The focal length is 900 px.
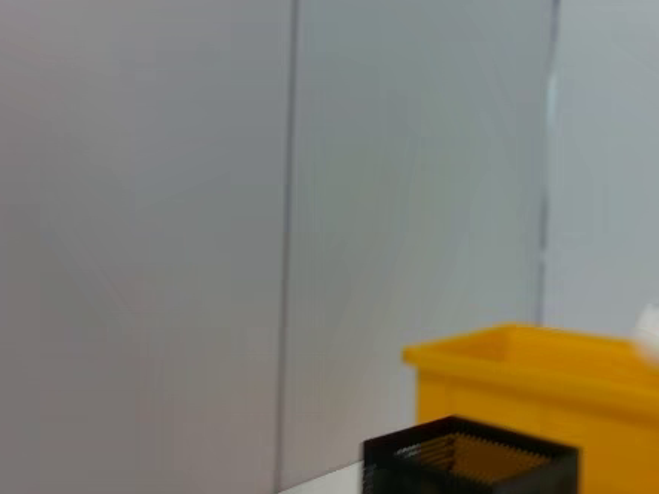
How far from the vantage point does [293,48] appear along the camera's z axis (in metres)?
0.633

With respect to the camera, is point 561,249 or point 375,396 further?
point 561,249

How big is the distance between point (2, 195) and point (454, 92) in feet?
1.432

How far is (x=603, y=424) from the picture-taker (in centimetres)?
49.4

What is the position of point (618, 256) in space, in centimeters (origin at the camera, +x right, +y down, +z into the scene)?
(28.6, 0.9, 91.0)

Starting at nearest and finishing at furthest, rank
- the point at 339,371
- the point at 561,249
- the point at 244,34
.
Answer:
the point at 244,34, the point at 339,371, the point at 561,249

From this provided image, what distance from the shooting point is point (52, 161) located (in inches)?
19.59

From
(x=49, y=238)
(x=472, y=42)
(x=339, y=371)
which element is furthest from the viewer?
(x=472, y=42)

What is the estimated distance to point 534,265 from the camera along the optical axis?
3.067 ft

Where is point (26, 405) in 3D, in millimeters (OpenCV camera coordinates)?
(-166, 87, 501)

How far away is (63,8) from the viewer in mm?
494

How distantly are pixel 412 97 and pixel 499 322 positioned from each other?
259 millimetres

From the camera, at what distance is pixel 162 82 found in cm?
54.9

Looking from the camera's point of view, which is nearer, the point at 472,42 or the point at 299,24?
the point at 299,24

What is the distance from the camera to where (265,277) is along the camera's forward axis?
0.630m

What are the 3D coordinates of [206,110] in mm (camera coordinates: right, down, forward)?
(-79, -87, 577)

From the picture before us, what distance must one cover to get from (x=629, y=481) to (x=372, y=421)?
0.280 metres

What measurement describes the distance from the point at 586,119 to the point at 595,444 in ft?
1.625

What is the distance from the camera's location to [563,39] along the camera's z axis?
927mm

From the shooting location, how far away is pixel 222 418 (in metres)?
0.610

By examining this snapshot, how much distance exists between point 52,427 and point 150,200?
0.468 ft

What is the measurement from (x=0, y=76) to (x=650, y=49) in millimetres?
639
